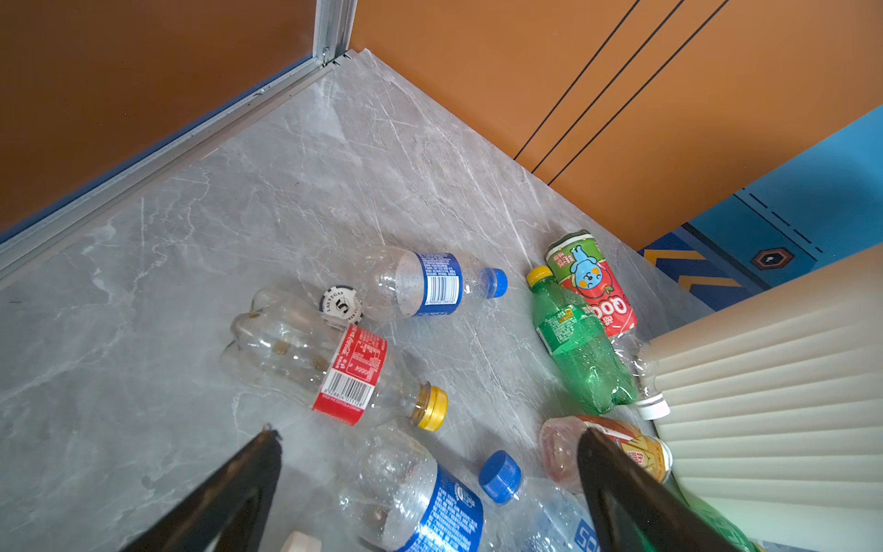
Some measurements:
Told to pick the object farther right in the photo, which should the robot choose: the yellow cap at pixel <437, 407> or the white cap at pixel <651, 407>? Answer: the white cap
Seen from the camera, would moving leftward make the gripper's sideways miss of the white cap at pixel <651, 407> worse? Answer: yes
